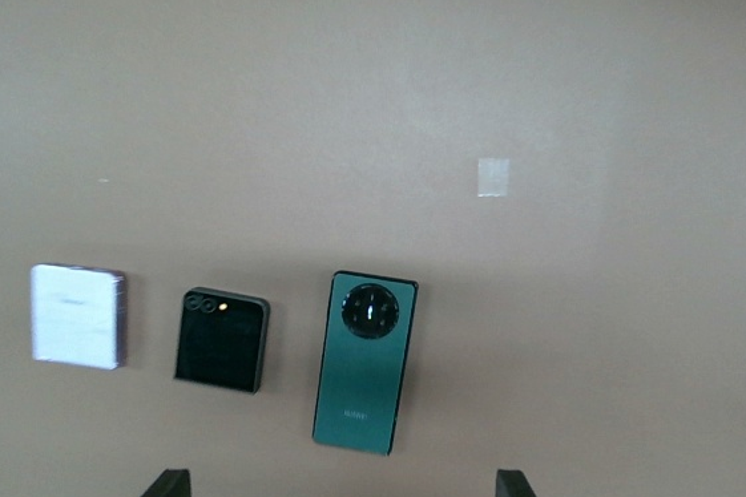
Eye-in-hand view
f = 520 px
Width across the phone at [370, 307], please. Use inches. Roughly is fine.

approximately 3 in

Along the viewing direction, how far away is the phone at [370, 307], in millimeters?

approximately 419 mm

